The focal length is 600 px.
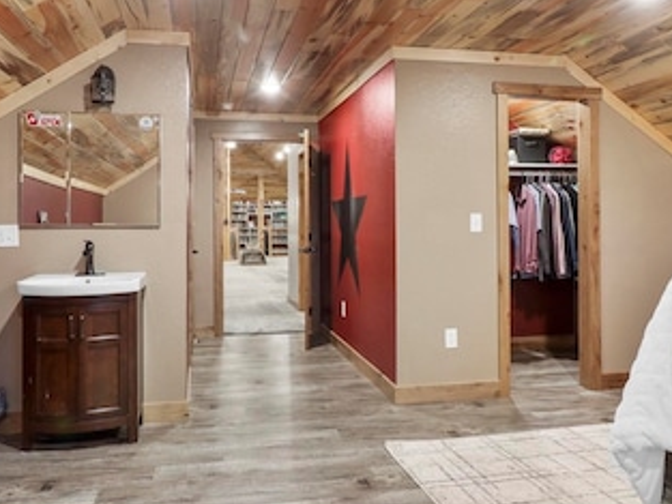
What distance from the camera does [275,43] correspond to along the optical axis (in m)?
3.90

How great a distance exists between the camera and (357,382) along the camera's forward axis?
4587 millimetres

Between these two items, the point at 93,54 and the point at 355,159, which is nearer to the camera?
the point at 93,54

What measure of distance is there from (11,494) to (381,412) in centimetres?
202

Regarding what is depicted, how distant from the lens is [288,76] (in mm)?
4761

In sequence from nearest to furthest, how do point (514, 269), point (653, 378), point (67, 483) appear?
point (653, 378) < point (67, 483) < point (514, 269)

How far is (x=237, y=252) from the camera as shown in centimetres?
1628

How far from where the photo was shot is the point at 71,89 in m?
3.65

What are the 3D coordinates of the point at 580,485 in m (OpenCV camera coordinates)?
(1.10, 1.05, 2.68)

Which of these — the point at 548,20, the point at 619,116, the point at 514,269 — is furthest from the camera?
the point at 514,269

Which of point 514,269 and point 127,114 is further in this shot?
point 514,269

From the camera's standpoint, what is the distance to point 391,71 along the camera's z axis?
401 centimetres

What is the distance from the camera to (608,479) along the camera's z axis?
2733 mm

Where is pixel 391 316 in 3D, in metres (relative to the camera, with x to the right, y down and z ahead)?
(0.40, 0.44, 4.14)

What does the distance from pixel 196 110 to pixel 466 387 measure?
4.01 metres

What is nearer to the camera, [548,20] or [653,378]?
[653,378]

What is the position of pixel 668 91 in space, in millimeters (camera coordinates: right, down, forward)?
(2188, -1058, 3808)

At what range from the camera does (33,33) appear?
3.00 metres

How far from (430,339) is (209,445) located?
158 centimetres

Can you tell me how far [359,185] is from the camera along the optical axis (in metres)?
5.00

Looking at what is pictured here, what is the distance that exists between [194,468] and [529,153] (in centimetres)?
400

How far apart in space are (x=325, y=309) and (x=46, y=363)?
140 inches

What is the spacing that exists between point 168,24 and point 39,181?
119 centimetres
